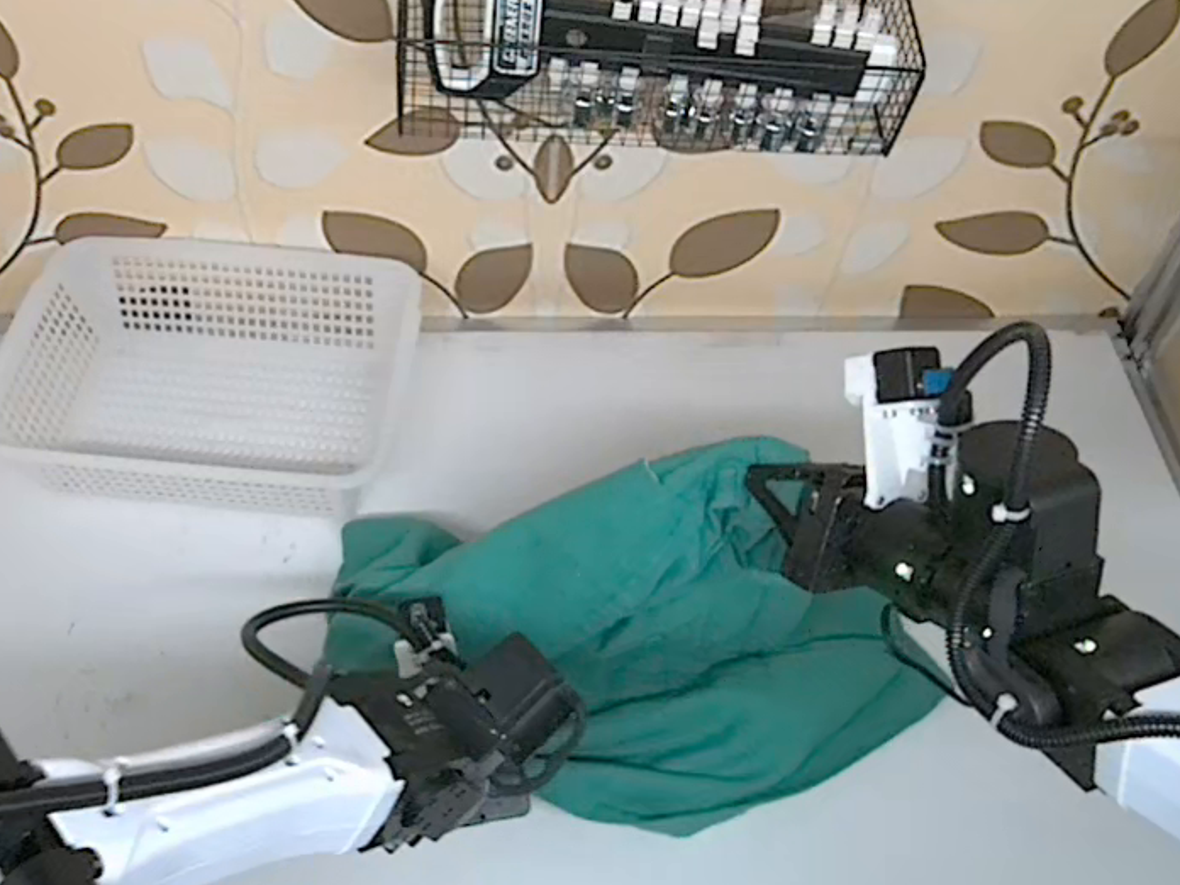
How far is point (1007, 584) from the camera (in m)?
0.62
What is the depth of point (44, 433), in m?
1.10
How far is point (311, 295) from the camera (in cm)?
116.4
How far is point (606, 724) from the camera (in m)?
0.94
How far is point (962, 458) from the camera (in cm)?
62.9
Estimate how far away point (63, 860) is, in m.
0.46
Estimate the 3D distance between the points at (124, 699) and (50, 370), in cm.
32.1
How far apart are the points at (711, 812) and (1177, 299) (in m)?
0.72
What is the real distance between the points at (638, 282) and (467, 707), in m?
0.65
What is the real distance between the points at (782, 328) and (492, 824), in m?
0.65
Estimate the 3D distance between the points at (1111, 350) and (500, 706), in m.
0.84
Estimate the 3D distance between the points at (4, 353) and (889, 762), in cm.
79.8
